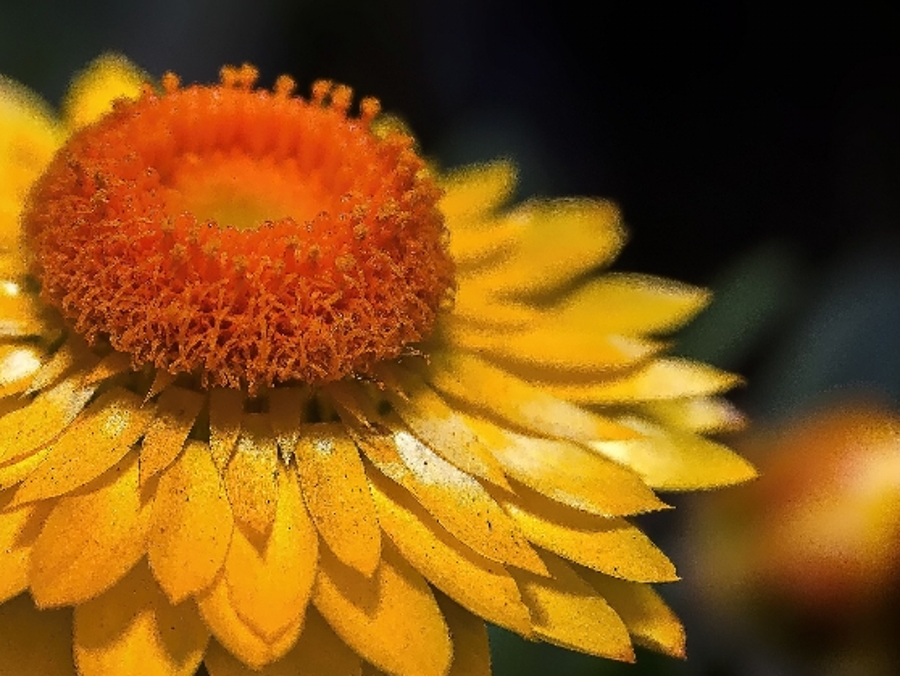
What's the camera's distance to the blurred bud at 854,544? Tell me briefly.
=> About 8.7 centimetres from the camera.
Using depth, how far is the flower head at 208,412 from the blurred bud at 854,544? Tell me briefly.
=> About 3.4 centimetres, straight-line.
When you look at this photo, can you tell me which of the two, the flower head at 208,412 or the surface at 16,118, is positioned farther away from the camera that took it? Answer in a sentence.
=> The surface at 16,118 is the farther one.
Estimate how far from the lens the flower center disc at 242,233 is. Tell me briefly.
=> Estimated at 8.3 centimetres.
